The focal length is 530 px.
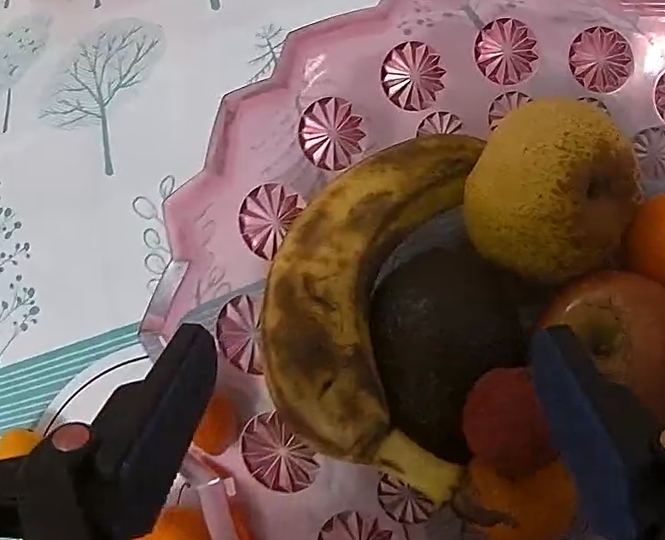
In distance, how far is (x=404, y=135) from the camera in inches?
8.50

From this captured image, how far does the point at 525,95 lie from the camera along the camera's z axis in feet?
0.69

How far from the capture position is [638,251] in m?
0.17

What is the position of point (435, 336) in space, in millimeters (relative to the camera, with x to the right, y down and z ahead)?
(32, 21, 163)

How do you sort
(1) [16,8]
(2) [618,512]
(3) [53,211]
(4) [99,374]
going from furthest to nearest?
1. (1) [16,8]
2. (3) [53,211]
3. (4) [99,374]
4. (2) [618,512]

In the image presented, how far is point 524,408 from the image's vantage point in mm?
134

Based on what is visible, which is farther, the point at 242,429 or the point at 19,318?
the point at 19,318

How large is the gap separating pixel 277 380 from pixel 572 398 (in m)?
0.09

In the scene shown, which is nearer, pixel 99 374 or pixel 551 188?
pixel 551 188

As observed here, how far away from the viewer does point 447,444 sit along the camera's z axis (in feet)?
0.50

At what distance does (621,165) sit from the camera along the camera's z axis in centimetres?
16.0

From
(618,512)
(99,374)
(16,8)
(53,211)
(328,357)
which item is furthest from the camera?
(16,8)

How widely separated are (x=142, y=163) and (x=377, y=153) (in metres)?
0.14

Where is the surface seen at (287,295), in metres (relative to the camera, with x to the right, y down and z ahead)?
(-0.014, 0.008, 0.164)

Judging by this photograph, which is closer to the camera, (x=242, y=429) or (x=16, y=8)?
(x=242, y=429)

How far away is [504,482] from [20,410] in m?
0.24

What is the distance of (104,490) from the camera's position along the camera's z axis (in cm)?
7.5

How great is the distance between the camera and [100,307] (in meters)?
0.25

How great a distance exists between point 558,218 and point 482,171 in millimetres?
32

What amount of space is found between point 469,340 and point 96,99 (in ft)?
0.88

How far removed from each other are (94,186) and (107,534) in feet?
0.80

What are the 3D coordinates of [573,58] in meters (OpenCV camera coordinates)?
(0.106, -0.091, 0.200)

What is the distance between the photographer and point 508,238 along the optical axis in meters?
0.17
